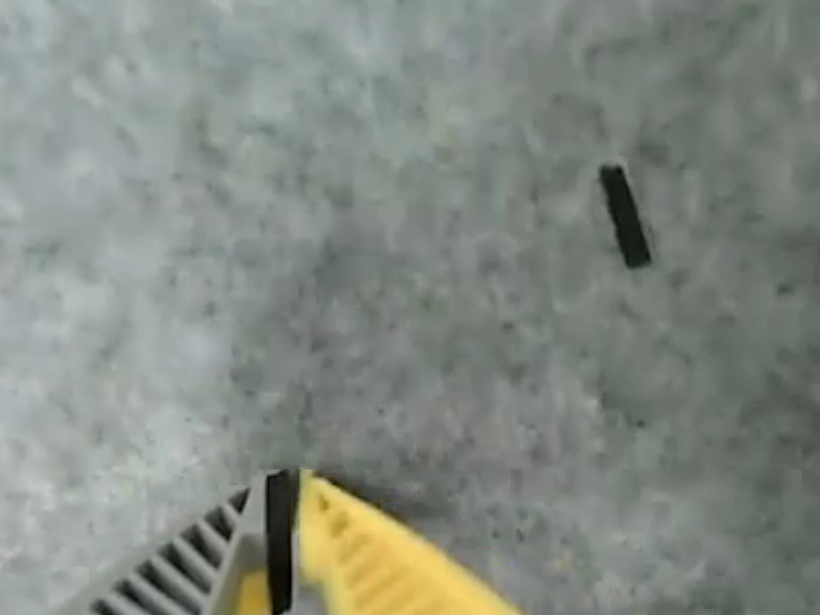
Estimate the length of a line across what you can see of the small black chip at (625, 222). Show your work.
Actual size: about 1.3 cm
Edges: (609, 165), (639, 268)
Size in pixels = sqrt((639 - 609)^2 + (268 - 165)^2) = 107 px
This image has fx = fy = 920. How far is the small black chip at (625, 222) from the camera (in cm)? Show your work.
Distance = focal length * actual size / size in pixels = 920 * 1.3 / 107 = 11.2 cm
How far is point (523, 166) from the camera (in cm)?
10.9
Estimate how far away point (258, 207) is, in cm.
11.0
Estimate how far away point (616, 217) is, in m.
0.110
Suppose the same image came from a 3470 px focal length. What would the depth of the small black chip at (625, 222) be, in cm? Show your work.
Distance = focal length * actual size / size in pixels = 3470 * 1.3 / 107 = 42.2 cm
